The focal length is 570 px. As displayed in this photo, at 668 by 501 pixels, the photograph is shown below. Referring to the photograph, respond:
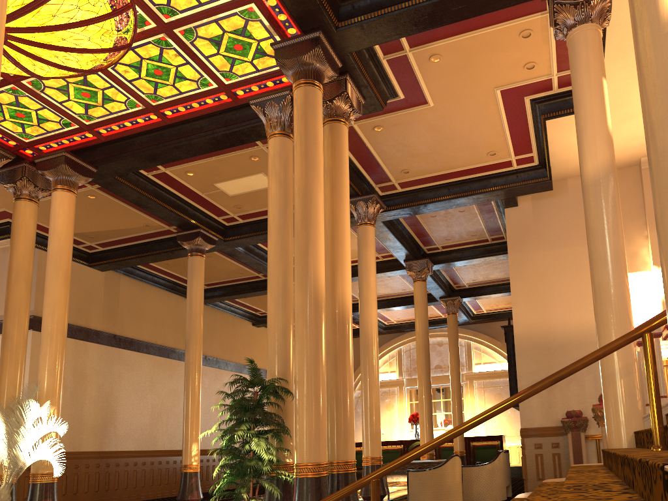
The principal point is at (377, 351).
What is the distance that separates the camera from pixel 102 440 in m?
14.2

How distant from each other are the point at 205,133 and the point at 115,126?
145cm

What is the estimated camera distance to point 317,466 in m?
5.98

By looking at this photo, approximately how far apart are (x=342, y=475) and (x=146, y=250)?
9.53m

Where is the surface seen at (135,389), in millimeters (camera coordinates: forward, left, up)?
(15385, 6586, -1019)

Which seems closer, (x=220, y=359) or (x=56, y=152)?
(x=56, y=152)

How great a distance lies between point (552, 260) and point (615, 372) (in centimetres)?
641

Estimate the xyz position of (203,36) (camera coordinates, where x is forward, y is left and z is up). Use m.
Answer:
(7.05, 2.23, 3.91)

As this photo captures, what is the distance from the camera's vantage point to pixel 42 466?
27.2 feet

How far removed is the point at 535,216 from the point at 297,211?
6.68 m

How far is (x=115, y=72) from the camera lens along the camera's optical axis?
300 inches

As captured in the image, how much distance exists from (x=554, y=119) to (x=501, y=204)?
2.46 metres

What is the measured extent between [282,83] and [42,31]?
2.97 meters

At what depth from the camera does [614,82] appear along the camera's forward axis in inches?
336

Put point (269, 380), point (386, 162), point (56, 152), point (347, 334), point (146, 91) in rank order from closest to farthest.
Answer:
point (269, 380), point (347, 334), point (146, 91), point (56, 152), point (386, 162)

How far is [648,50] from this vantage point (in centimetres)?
162

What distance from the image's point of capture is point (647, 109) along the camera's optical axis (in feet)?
5.35

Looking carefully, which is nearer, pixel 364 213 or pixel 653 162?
pixel 653 162

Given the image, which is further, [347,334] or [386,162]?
[386,162]

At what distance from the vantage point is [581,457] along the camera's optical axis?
10.3 metres

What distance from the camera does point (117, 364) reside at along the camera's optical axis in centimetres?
1484

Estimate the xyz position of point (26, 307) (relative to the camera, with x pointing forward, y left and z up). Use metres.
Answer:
(9.13, 5.68, 0.71)

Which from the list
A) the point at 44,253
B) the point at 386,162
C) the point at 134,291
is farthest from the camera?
the point at 134,291
